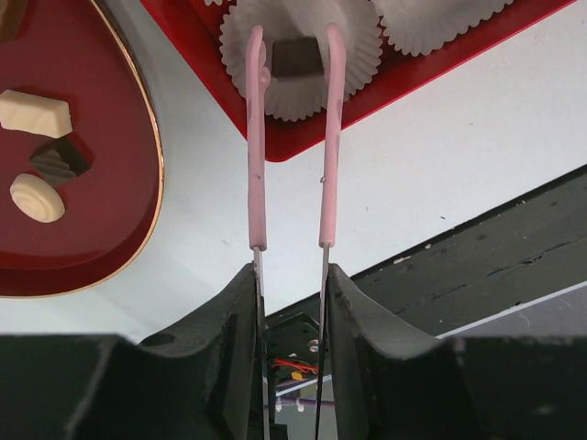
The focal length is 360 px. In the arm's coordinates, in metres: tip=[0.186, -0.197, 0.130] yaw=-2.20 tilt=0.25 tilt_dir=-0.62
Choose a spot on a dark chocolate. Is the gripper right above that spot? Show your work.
Dark chocolate: at (58, 160)
Where the gripper would land: (294, 145)
Error right in the image ≈ -0.155 m
Error up in the image ≈ 0.000 m
Image right, in the arm's axes = (cos(yaw), sin(yaw)) = (cos(-2.20), sin(-2.20)) = (-0.589, -0.808)
Image up, in the arm's axes = (-sin(yaw), cos(yaw)) = (0.808, -0.589)
Move = error right × image right + error up × image up = -0.155 × (-0.589, -0.808) + 0.000 × (0.808, -0.589) = (0.091, 0.125) m
Target = tip + move = (0.186, -0.197) + (0.091, 0.125) = (0.277, -0.072) m
Length of the move = √(0.091² + 0.125²) = 0.155 m
Lined up (within 0.02 m)? 0.155 ≥ 0.02, so no
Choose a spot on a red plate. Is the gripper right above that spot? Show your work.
Red plate: at (68, 55)
Where the gripper would land: (294, 145)
Error right in the image ≈ -0.132 m
Error up in the image ≈ 0.061 m
Image right, in the arm's axes = (cos(yaw), sin(yaw)) = (cos(-2.20), sin(-2.20)) = (-0.589, -0.808)
Image up, in the arm's axes = (-sin(yaw), cos(yaw)) = (0.808, -0.589)
Move = error right × image right + error up × image up = -0.132 × (-0.589, -0.808) + 0.061 × (0.808, -0.589) = (0.127, 0.071) m
Target = tip + move = (0.186, -0.197) + (0.127, 0.071) = (0.313, -0.126) m
Length of the move = √(0.127² + 0.071²) = 0.145 m
Lined up (within 0.02 m)? 0.145 ≥ 0.02, so no
